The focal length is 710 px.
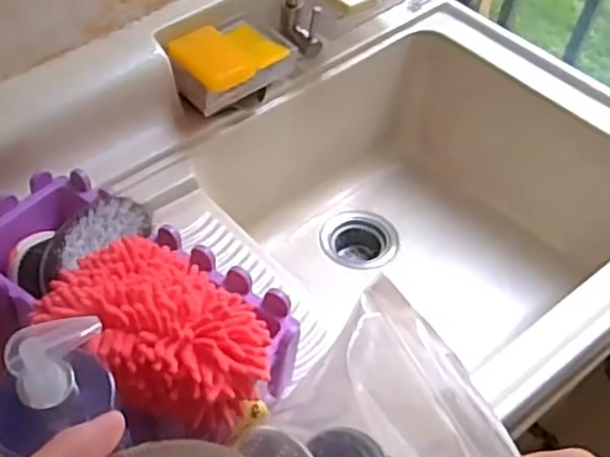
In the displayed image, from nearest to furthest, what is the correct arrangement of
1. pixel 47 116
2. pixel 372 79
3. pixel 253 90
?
pixel 47 116 < pixel 253 90 < pixel 372 79

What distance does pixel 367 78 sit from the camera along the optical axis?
1.137 metres

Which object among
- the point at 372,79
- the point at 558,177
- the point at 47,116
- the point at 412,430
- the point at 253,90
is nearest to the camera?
the point at 412,430

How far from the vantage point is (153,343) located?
1.667 ft

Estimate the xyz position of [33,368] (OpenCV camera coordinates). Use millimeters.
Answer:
(-164, 85, 412)

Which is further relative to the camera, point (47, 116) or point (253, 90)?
point (253, 90)

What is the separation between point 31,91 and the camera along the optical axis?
0.782m

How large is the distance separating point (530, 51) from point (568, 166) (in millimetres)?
179

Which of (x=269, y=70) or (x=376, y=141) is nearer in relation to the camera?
(x=269, y=70)

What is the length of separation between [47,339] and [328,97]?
795 mm

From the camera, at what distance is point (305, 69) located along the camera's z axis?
96.6cm

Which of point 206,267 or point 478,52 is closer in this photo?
point 206,267

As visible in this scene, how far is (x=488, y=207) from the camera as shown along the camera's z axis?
1.097 metres

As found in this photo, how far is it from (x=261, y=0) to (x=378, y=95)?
302 mm

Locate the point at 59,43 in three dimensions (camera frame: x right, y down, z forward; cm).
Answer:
(-29.0, -21.9, 80.8)

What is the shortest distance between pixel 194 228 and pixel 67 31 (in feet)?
0.911

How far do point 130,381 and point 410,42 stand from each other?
0.777 metres

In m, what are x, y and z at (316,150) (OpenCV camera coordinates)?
(0.014, -0.124, 1.150)

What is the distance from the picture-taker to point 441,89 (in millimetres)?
1105

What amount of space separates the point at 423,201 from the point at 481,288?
0.171 m

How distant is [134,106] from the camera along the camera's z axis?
85.1 centimetres

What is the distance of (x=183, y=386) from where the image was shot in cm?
50.9

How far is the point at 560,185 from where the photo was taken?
1009mm
